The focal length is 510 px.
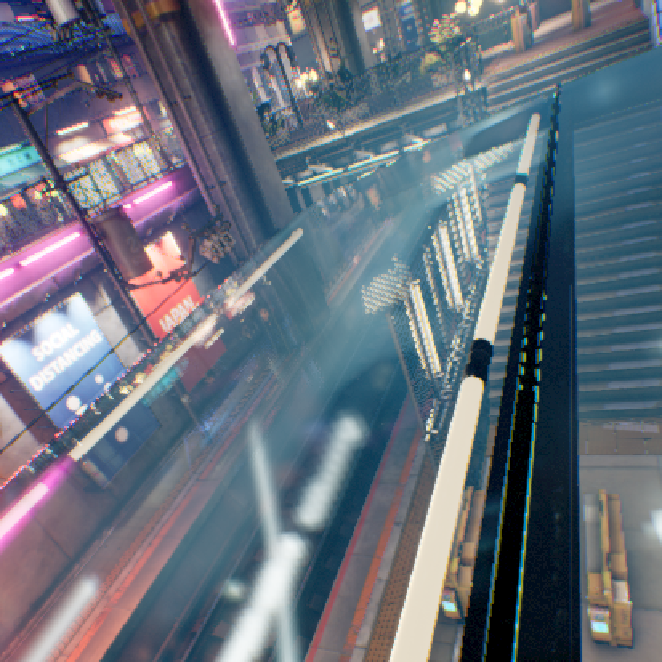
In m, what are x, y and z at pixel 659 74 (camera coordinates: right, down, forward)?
(3.01, -2.31, 5.29)

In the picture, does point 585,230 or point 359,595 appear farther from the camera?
point 585,230

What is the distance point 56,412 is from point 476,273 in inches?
438

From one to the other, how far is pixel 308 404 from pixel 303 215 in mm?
11284

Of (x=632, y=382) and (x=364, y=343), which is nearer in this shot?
(x=632, y=382)

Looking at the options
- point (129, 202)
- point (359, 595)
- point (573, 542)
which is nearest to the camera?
point (573, 542)

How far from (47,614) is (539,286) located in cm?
1359

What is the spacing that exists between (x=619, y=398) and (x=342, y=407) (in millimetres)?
8325

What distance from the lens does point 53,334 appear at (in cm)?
1216

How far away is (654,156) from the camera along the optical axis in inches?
515

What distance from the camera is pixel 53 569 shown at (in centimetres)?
1168

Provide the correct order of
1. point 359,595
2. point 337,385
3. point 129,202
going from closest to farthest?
point 359,595, point 129,202, point 337,385

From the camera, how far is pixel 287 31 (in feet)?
165

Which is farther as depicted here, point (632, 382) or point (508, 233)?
point (632, 382)

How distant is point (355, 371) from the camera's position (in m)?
19.1

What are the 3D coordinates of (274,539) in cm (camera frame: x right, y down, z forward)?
(-148, 546, 1269)

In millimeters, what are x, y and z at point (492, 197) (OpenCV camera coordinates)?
(4275, -3436, 14612)

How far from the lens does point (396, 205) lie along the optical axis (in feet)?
102

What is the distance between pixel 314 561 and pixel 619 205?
11037 mm

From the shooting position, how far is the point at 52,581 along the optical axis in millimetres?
11594

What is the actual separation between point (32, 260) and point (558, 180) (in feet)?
42.9

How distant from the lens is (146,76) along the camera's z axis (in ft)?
111

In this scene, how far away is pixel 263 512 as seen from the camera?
1376 centimetres
